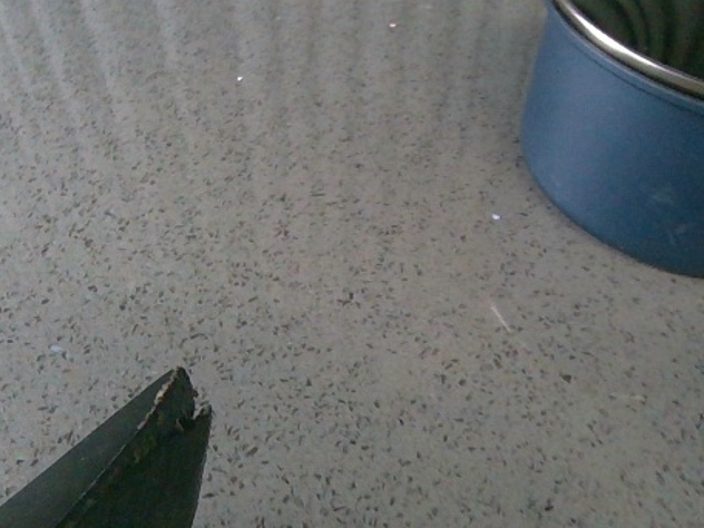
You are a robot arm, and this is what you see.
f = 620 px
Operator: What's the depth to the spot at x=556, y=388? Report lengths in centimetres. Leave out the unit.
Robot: 22.2
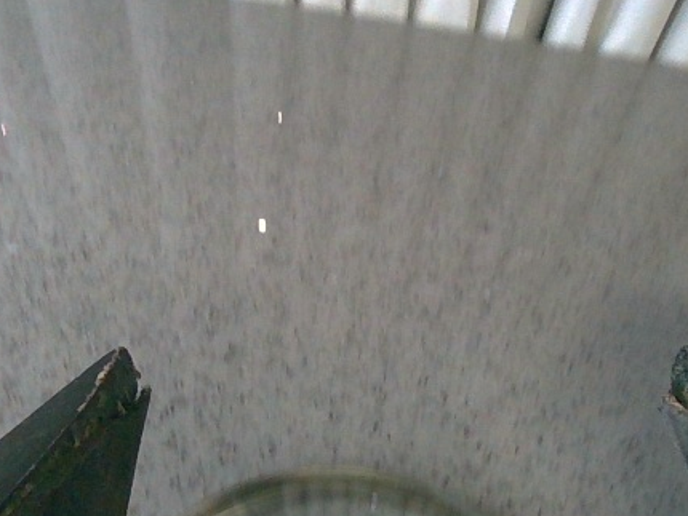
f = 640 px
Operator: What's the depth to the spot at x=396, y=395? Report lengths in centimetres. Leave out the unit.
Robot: 26.5
